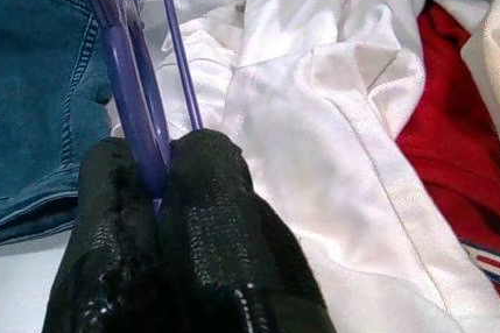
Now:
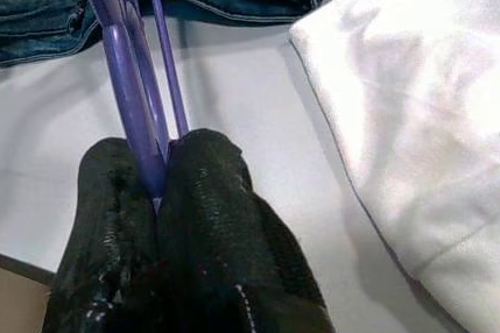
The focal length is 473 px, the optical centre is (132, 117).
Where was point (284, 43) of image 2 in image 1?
hidden
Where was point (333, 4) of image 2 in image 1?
hidden
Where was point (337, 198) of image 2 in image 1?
out of view
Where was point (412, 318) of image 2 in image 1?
out of view
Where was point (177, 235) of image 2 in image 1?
on the gripper
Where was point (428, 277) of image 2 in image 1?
out of view
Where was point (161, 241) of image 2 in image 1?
on the gripper
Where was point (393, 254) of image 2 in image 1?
out of view
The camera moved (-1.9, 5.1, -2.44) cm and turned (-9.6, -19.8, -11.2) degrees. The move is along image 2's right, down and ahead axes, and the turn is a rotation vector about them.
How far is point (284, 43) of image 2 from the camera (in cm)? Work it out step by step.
In image 1: hidden, so can't triangulate
Estimated depth ≈ 27.0 cm
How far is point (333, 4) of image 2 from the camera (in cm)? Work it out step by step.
In image 1: hidden, so can't triangulate
Estimated depth ≈ 23.5 cm
